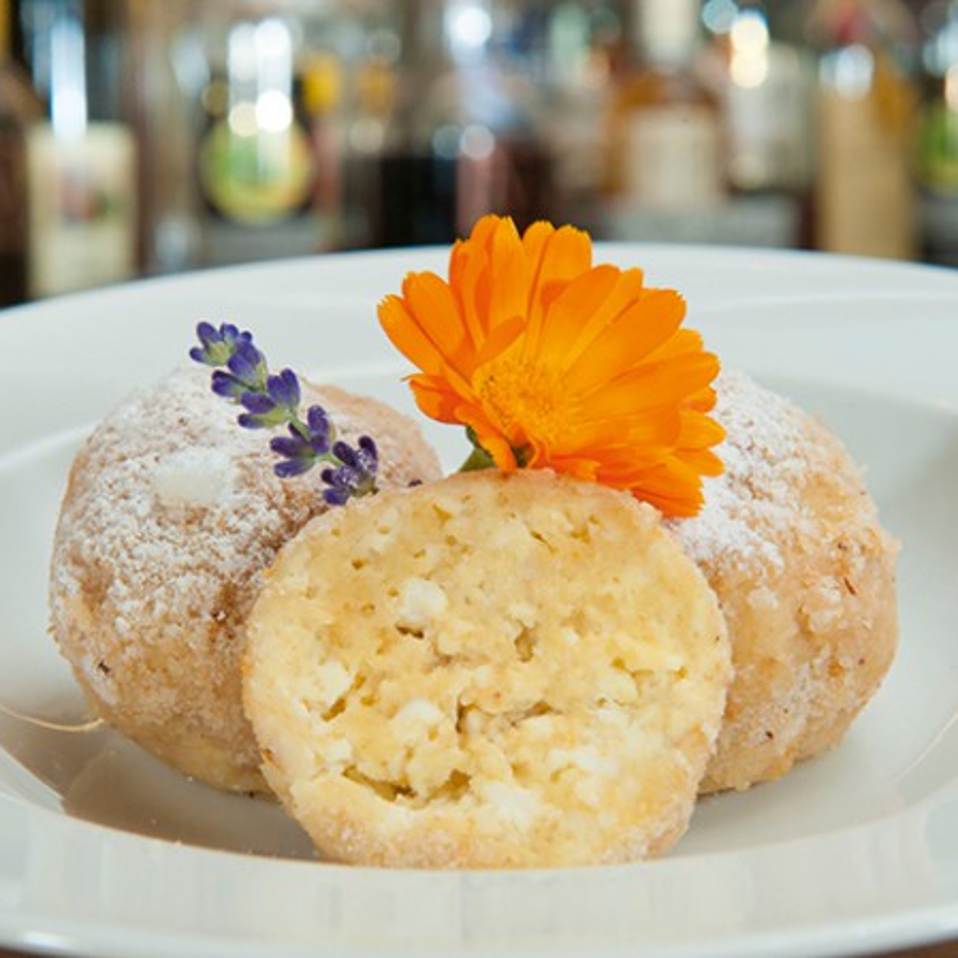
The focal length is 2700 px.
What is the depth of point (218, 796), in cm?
38.2
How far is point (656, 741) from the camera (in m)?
0.325
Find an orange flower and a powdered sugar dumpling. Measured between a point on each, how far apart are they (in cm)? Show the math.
Orange flower: at (560, 361), depth ≈ 33.8 cm
Powdered sugar dumpling: at (188, 560), depth ≈ 36.6 cm
Offset across the image ≈ 5.6 cm
Depth offset = 36.6 − 33.8 = 2.8 cm
Distance = √(offset across the image² + depth offset²) = √(5.6² + 2.8²) = 6.3 cm
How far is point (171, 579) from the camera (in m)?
0.366
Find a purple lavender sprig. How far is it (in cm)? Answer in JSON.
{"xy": [284, 412], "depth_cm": 35.8}
